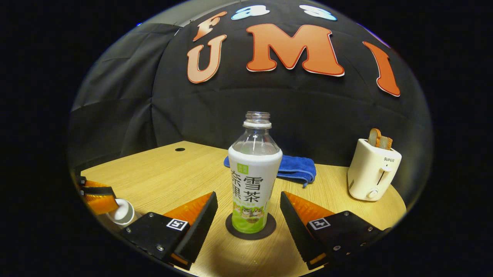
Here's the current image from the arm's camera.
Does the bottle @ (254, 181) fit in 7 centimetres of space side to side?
Yes
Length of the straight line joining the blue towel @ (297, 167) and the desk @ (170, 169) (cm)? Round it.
I get 45 centimetres.
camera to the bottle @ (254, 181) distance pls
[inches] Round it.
Approximately 5 inches.
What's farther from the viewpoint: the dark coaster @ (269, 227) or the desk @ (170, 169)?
The desk is deeper.
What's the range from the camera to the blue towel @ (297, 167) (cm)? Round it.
35 centimetres, roughly.
